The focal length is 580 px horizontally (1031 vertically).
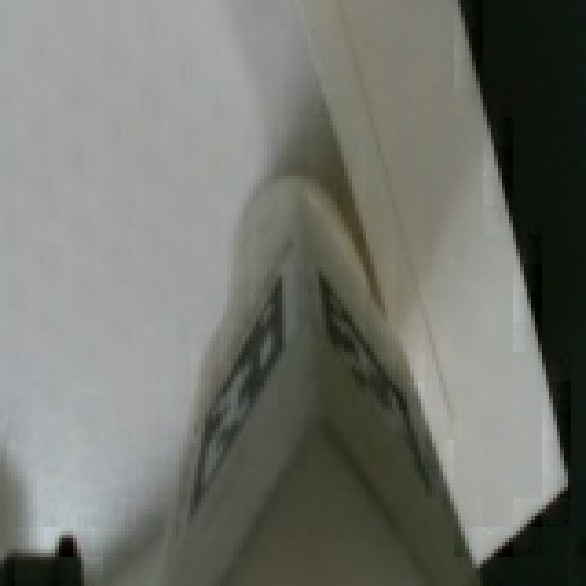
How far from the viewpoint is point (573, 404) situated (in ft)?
0.525

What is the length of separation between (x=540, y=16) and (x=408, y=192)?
5.0 centimetres

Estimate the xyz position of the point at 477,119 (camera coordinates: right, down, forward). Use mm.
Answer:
(37, -20, 118)

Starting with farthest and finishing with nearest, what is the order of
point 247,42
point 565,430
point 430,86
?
point 565,430
point 247,42
point 430,86

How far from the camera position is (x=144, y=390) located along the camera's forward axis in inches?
6.07

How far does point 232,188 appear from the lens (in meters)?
0.146

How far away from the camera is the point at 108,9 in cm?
13.8

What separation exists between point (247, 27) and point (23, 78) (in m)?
0.055

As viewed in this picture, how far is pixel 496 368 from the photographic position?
5.02 inches

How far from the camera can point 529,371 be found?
12.8 cm

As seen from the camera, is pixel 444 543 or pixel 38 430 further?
pixel 38 430

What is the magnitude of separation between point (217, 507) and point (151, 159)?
84mm

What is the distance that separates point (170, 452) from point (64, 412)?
0.029m

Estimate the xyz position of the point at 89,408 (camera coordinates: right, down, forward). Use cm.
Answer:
(-5.4, 1.7, 15.4)

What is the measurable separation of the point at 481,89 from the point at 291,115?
0.157 feet

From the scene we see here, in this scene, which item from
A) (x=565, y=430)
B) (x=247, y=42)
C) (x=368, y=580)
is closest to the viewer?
(x=368, y=580)

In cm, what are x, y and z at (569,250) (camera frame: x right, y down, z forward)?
(7.2, -0.6, 15.3)

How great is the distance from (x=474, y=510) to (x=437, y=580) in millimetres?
75

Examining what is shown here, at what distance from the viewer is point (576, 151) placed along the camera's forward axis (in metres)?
0.149

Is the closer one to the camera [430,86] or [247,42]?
[430,86]

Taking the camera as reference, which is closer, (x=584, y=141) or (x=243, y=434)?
(x=243, y=434)

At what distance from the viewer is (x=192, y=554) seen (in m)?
0.073

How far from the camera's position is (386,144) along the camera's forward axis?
119 mm
